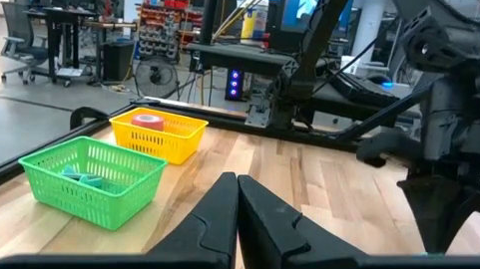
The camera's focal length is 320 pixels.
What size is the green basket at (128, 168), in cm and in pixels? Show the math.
True size ≈ 18.8 cm
Edges: (20, 159), (152, 199)
Size in pixels = √((152 - 20)² + (199 - 159)²) = 138 px
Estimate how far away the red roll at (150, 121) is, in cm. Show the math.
True size ≈ 6.2 cm
Edges: (133, 117), (162, 124)
Size in pixels = √((162 - 133)² + (124 - 117)²) = 30 px
Distance from the camera = focal length × true size / size in pixels = 320 × 6.2 / 30 = 66.1 cm
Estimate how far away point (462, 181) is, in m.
0.326
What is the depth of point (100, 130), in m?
0.724
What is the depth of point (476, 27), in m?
0.374
